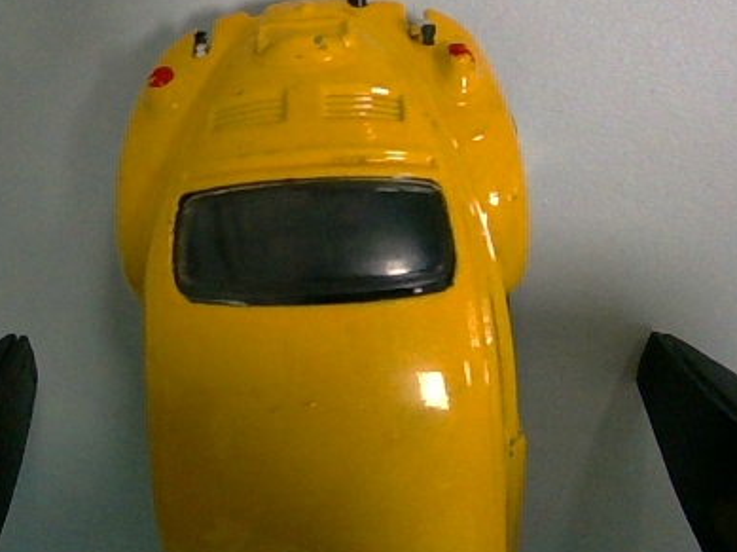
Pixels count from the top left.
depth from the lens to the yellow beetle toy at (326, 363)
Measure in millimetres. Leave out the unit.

70

